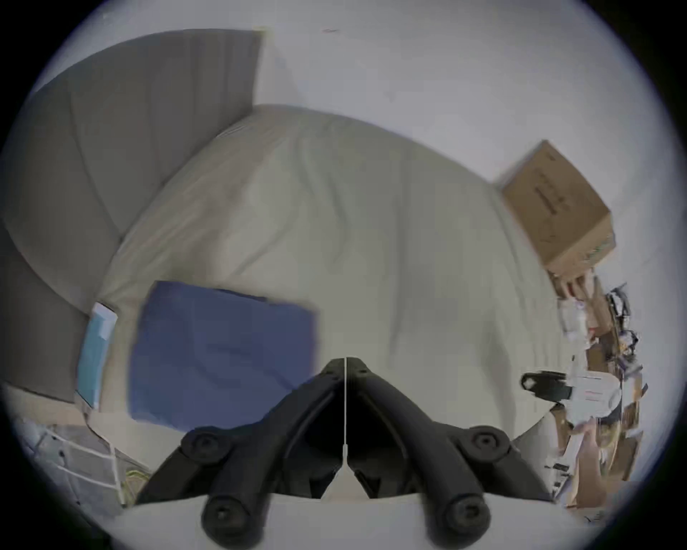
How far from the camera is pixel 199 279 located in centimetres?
24.5

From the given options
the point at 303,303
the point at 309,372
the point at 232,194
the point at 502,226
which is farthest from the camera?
the point at 502,226

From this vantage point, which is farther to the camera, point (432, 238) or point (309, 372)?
point (432, 238)

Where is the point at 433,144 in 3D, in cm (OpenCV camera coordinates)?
(46.1, -67.4, 83.7)

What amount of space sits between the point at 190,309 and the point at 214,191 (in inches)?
9.47

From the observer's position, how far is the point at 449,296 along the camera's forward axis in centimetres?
38.1

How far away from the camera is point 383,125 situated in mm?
782

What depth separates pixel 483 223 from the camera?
0.620 meters

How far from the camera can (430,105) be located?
26.12 inches

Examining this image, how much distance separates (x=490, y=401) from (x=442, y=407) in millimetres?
149

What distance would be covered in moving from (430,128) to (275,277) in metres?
1.015

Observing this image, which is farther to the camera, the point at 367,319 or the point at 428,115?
the point at 428,115

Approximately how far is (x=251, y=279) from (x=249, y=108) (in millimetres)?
756

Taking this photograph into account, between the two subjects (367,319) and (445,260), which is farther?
(445,260)

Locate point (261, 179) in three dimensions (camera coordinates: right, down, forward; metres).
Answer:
(-0.171, -0.200, 0.372)

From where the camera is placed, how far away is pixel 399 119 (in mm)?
746

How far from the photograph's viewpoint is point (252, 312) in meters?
0.252

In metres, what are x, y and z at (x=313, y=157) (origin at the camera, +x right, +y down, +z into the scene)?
(-0.077, -0.306, 0.465)

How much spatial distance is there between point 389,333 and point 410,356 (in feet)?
0.174

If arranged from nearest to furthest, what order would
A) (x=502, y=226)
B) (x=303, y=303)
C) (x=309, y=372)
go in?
1. (x=309, y=372)
2. (x=303, y=303)
3. (x=502, y=226)

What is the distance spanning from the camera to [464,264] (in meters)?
0.452

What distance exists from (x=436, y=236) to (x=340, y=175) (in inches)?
10.93

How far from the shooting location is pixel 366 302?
12.35 inches
